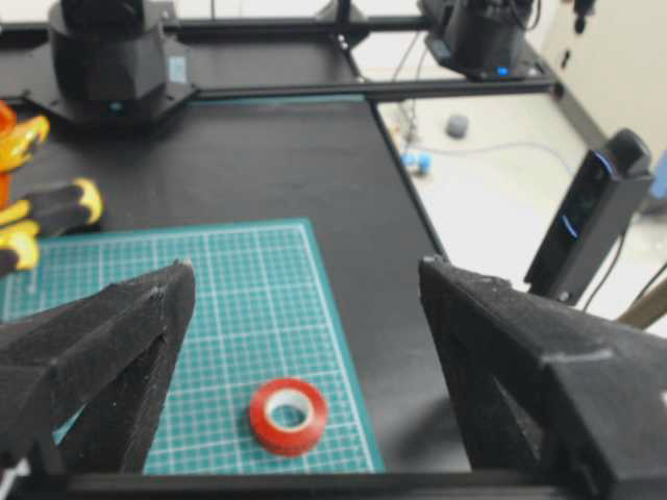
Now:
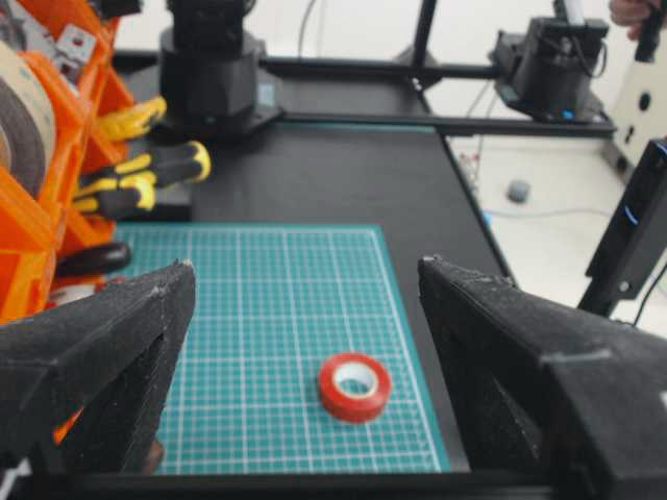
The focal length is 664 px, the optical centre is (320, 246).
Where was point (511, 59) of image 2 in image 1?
[441, 9]
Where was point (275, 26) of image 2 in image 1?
out of view
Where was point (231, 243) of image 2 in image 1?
[147, 254]
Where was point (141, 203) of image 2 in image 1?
[20, 264]
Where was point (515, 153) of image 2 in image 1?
hidden
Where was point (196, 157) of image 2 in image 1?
[83, 201]
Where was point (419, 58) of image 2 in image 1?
[344, 12]
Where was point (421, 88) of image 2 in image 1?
[347, 46]
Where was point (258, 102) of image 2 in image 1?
[169, 79]
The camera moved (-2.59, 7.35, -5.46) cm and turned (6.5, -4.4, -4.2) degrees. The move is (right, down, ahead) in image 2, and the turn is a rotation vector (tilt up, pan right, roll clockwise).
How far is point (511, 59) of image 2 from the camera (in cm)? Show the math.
Match in image 1: (441, 9)
Lens distortion: small
Without the rotation = (441, 9) rotated by (-6.5, 4.4, 4.2) degrees = (504, 99)
Parallax in y = 99 − 59 = 40 px
Pixels from centre = 99 − 246 = -147 px
Depth = (focal length × move down − pixels from centre × move ahead) ÷ parallax = (664 × 7.35 − (-147) × (-5.46)) ÷ 40 = (4880.4 − 802.62) ÷ 40 = 4077.78 ÷ 40 = 101.9 cm
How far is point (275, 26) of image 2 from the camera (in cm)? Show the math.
Match in image 1: out of view, so can't triangulate
Depth ≈ 200.1 cm
